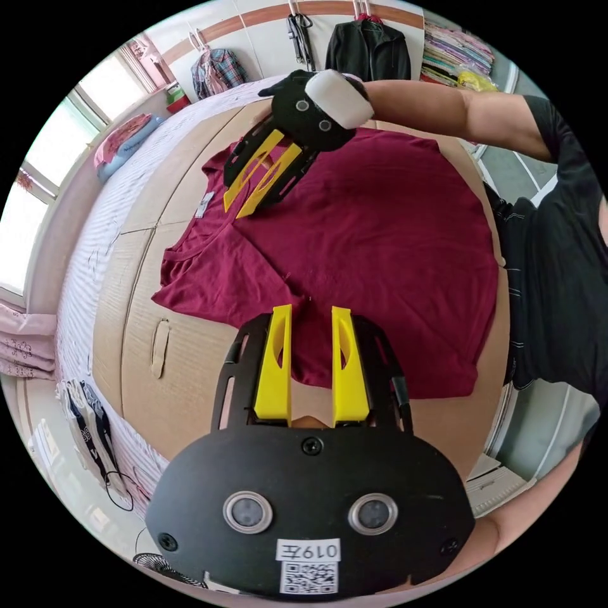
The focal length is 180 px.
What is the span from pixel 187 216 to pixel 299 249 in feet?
1.339

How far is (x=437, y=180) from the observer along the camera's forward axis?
323 mm

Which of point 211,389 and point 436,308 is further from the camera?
point 211,389

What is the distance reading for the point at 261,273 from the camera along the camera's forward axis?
1.145ft

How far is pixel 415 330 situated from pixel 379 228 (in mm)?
215

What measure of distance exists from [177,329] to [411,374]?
0.530 meters

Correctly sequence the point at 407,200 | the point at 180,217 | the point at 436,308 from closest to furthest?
the point at 436,308
the point at 407,200
the point at 180,217

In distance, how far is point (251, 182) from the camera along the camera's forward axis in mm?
406

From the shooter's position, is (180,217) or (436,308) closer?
(436,308)

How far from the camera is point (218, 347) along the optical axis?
35.4cm

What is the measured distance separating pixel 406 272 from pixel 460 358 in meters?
0.202

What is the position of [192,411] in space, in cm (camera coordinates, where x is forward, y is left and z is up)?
(33.9, 27.7, -25.1)

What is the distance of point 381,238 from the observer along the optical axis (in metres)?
0.326

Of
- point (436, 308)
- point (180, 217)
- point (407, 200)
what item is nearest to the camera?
point (436, 308)

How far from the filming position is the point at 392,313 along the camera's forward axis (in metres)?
0.301

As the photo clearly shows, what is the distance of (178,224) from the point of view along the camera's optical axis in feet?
1.474

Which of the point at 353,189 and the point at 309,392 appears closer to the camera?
the point at 309,392

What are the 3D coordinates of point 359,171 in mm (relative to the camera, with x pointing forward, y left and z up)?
(362, -134, 343)

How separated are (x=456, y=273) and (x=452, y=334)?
0.127 meters

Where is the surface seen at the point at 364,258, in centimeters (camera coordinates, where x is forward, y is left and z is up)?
(32.5, -11.2, 9.5)

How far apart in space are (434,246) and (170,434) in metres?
0.824

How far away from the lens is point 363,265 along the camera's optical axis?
1.063 feet

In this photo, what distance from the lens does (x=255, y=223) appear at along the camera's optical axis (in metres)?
0.378
